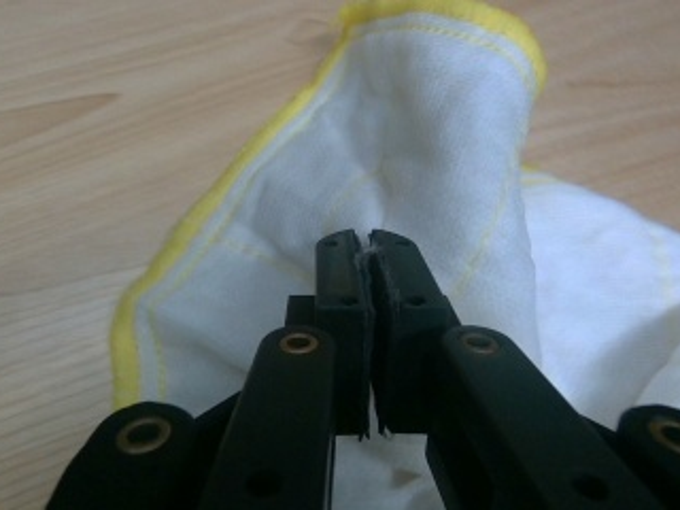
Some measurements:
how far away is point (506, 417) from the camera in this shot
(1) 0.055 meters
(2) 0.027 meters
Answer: (1)
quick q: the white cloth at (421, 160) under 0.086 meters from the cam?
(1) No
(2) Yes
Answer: (1)
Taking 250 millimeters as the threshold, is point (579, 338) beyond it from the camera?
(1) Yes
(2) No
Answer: (2)
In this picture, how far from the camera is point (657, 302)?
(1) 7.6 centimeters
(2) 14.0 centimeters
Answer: (2)
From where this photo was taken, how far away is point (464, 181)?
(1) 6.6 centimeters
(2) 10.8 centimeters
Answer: (2)
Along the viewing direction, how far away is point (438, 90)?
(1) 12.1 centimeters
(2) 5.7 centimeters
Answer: (1)
